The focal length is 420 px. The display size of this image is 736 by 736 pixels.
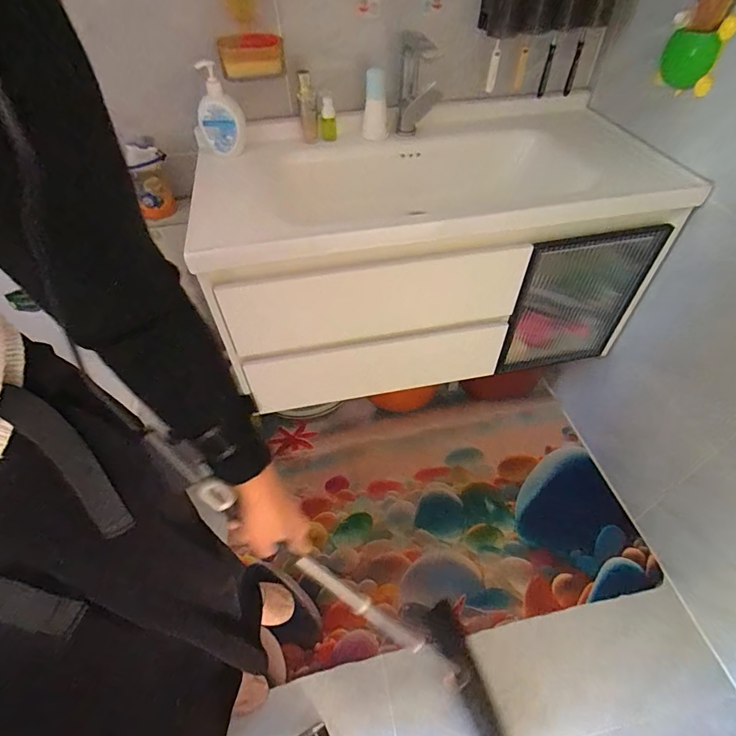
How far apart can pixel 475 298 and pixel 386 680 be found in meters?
0.913

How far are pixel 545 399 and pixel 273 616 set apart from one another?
109.3 centimetres

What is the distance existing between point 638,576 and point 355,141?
4.483 ft

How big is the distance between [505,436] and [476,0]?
1.182 meters

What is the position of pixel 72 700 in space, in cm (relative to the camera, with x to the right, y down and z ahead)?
(-34.3, 38.6, 48.6)

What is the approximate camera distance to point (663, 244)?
93.4 cm

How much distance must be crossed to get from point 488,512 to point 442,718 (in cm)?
51.1

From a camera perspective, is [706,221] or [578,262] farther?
[578,262]

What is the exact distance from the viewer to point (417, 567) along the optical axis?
115.6cm

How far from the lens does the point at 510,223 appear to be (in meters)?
0.785

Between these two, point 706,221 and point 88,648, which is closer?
point 88,648

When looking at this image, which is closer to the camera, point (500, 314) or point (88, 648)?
point (88, 648)

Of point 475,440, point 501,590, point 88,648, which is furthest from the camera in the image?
point 475,440

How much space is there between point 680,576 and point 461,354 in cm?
80.0

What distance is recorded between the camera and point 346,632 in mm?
1048

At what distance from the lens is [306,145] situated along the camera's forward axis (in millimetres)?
1077

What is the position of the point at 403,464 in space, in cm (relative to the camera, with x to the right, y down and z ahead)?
(11.4, 31.3, 136.0)

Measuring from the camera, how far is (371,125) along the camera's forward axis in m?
1.030

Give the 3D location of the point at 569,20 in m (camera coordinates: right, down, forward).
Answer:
(0.433, -0.746, 0.899)

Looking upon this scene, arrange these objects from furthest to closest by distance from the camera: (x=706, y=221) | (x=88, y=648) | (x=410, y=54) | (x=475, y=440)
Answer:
(x=475, y=440)
(x=410, y=54)
(x=706, y=221)
(x=88, y=648)

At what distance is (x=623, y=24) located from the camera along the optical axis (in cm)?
87.7

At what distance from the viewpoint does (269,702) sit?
96.3 cm

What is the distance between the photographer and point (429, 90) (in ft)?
3.360
